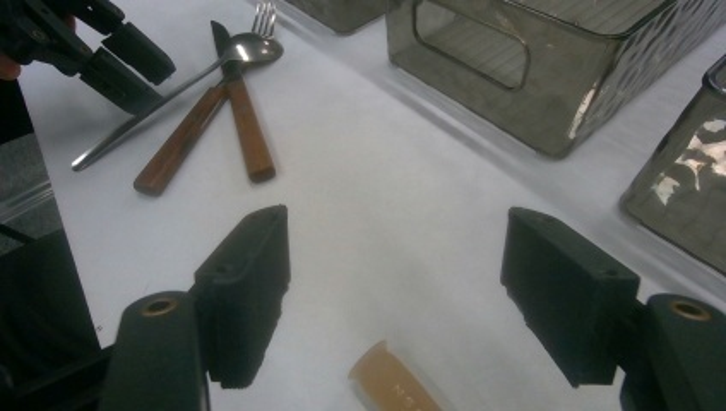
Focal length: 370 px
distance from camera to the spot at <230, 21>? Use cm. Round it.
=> Approximately 35 centimeters.
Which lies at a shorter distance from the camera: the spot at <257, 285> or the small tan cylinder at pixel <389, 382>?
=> The spot at <257, 285> is nearer.
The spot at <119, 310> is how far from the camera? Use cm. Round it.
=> It's about 19 centimeters away.
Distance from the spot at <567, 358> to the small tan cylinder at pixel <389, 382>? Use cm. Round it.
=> About 8 centimeters apart.
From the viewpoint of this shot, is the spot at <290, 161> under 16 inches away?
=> yes
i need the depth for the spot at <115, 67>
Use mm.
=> Estimated at 228 millimeters.
